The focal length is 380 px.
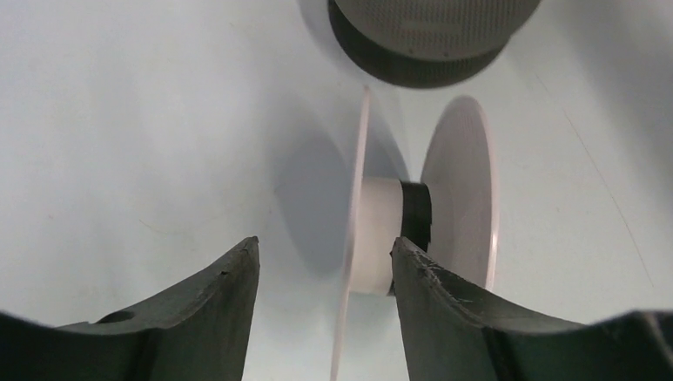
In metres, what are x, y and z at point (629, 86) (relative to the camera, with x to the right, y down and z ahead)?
(0.296, -0.105, 0.382)

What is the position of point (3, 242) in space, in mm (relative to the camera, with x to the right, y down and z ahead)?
(-336, 53, 367)

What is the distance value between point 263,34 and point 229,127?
10.7 cm

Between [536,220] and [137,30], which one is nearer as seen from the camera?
[536,220]

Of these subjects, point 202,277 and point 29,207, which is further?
point 29,207

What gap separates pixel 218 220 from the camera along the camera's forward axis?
36.8 cm

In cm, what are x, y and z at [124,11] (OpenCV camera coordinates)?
(-23.1, -19.4, 40.2)

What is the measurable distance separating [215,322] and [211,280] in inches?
0.47

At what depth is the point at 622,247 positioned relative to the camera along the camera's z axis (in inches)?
14.15

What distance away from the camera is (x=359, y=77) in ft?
1.273

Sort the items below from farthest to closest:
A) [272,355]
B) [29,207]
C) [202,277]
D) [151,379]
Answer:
[29,207] > [272,355] > [202,277] > [151,379]

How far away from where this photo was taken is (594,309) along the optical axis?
0.351m

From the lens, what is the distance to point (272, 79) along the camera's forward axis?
15.30 inches

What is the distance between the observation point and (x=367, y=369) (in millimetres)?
346

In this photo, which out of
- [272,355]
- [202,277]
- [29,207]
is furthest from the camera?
[29,207]

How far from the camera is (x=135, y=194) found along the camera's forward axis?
37.3 cm

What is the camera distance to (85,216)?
1.214ft

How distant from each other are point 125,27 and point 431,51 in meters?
0.323

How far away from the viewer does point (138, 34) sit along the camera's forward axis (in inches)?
15.67

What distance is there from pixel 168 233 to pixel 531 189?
360 millimetres

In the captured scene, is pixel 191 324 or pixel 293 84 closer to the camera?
pixel 191 324

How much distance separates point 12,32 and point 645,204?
67.9 centimetres

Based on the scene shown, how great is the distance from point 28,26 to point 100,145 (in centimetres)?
16.2
